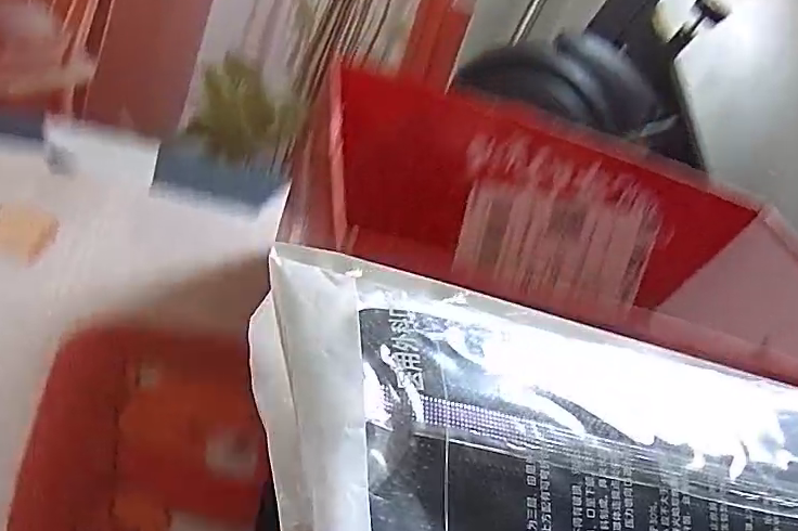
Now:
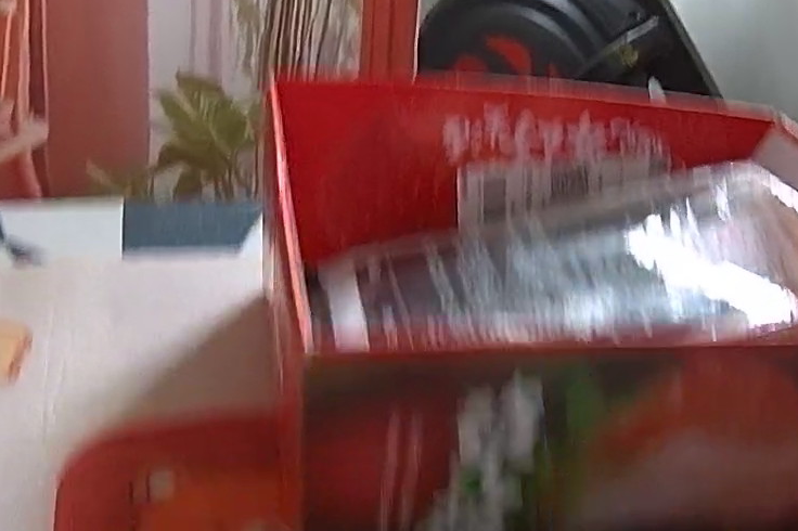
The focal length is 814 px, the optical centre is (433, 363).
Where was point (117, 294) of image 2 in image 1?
[140, 216]
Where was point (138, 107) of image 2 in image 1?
[181, 75]
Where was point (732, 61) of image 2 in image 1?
[735, 173]
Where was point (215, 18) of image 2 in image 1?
[274, 13]
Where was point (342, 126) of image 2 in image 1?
[383, 117]
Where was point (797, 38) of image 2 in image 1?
out of view
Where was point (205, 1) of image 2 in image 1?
out of view
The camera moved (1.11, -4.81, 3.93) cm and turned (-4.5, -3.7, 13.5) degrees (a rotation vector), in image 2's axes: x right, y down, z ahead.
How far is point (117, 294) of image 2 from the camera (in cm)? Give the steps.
In image 1: (140, 216)
Lens distortion: too large to triangulate
Depth by eye ≈ 44.9 cm
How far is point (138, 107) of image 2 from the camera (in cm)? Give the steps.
In image 1: (181, 75)
Lens distortion: too large to triangulate
Depth by eye ≈ 79.1 cm
